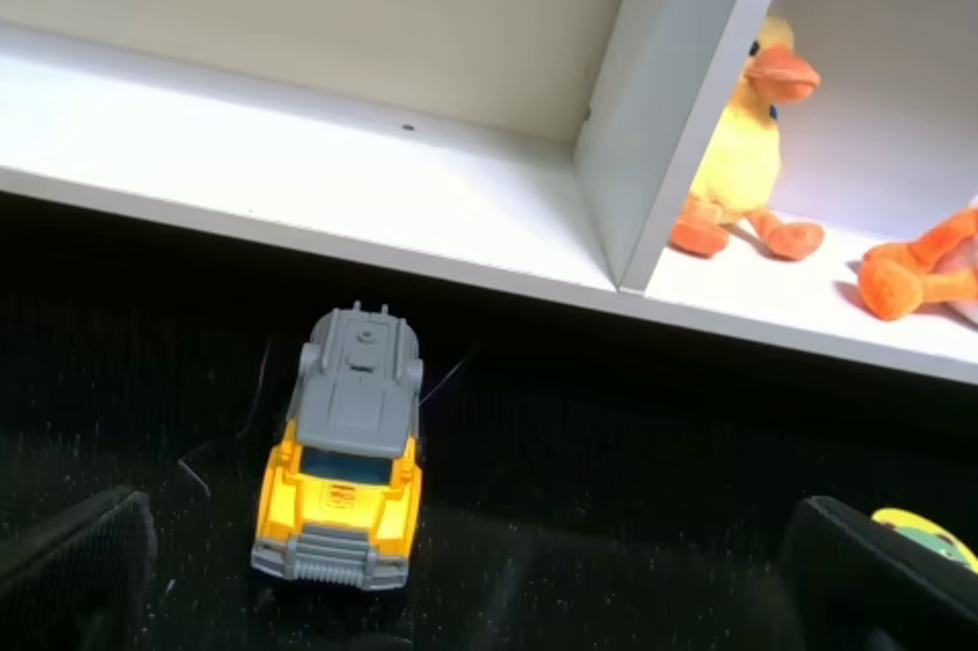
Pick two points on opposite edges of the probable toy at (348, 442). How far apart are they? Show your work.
True size ≈ 10.7 cm
Endpoints: (327, 581), (368, 313)
Size in the image = sqrt((368 - 327)^2 + (581 - 313)^2) = 271 px
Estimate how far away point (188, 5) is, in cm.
41.6
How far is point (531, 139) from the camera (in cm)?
44.7
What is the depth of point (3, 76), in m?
0.36
